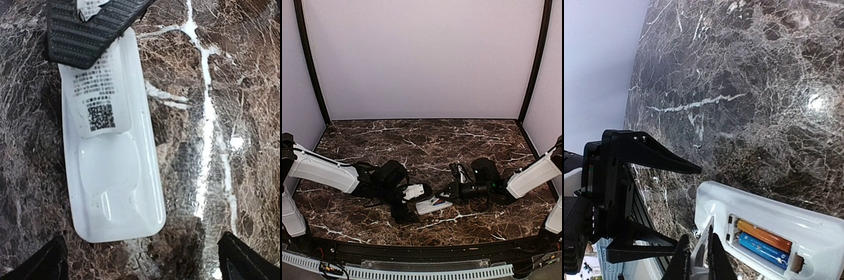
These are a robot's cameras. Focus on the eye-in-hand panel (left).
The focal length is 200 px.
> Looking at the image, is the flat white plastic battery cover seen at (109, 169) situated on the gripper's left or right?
For the flat white plastic battery cover seen at (109, 169), it's left.
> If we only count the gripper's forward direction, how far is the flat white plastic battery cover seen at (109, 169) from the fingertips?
About 0.7 in.
